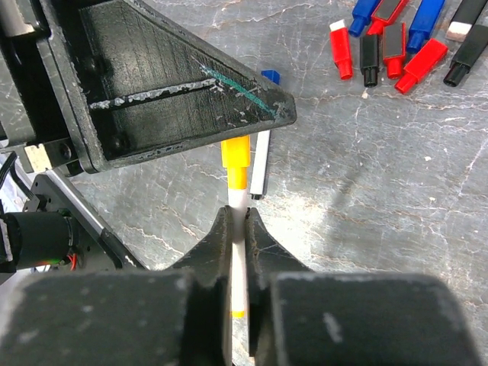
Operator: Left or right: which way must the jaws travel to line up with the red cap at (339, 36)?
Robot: I'm going with right.
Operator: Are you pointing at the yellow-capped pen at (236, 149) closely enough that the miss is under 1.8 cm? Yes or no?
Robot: no
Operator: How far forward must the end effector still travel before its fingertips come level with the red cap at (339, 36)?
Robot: Estimated 13.3 cm.
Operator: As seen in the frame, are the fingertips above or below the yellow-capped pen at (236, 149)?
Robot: In the frame, the fingertips are below the yellow-capped pen at (236, 149).
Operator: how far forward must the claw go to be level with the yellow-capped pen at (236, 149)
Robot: Approximately 1.4 cm.
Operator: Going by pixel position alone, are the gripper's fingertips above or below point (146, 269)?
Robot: The gripper's fingertips appear above point (146, 269) in the image.
